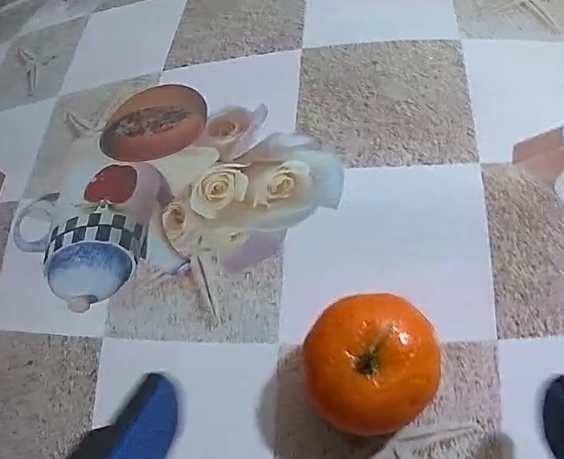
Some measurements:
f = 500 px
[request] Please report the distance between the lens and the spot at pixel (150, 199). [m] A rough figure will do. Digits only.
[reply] 0.19
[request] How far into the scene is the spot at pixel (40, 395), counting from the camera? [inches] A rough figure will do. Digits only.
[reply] 6
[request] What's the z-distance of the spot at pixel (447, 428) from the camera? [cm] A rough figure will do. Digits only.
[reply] 13
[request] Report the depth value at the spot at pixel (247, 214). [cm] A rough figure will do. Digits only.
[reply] 17
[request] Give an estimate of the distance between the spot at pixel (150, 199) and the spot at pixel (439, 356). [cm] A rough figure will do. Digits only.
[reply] 12
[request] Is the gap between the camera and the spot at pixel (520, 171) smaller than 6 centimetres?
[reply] no
